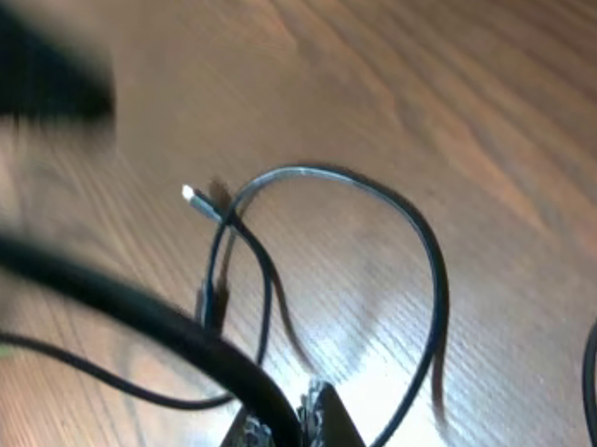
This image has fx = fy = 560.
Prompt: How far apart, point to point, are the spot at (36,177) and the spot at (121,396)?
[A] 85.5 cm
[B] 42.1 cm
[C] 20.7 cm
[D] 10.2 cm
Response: [C] 20.7 cm

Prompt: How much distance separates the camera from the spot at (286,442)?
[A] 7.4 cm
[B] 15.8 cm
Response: [A] 7.4 cm

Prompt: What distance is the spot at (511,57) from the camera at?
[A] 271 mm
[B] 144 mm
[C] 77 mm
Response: [A] 271 mm

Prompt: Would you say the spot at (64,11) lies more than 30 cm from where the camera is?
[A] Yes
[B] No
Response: [A] Yes

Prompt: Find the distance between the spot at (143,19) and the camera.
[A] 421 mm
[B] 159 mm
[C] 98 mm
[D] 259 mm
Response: [A] 421 mm

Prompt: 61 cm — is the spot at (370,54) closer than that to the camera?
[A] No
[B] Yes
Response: [B] Yes

